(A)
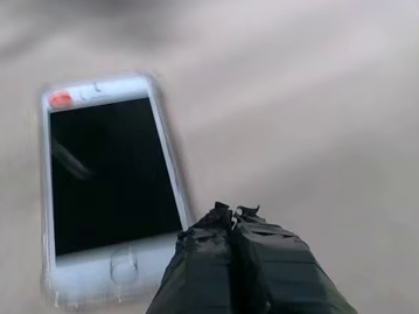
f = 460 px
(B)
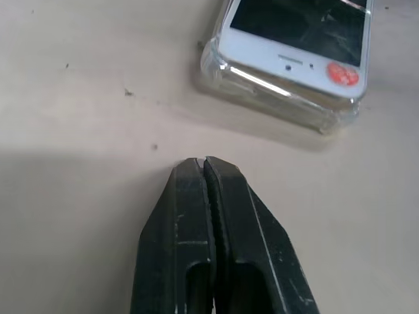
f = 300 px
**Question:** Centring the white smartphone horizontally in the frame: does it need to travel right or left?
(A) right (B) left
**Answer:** B

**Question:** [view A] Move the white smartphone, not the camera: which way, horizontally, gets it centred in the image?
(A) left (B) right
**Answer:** B

